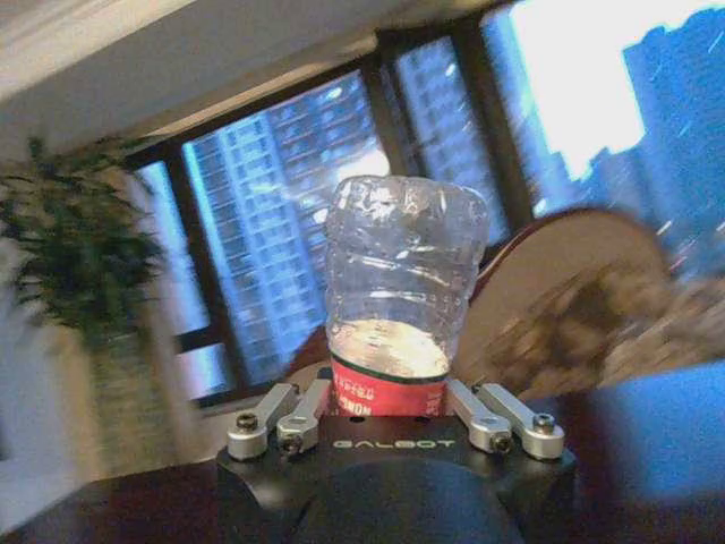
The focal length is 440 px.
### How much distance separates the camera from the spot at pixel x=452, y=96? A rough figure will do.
Around 209 cm.

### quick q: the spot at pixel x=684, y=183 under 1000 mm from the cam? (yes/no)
No.

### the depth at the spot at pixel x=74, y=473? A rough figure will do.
Close to 215 cm.

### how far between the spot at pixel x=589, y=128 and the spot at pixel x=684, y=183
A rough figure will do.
Around 46 cm, point to point.

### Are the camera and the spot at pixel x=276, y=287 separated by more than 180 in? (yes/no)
No.

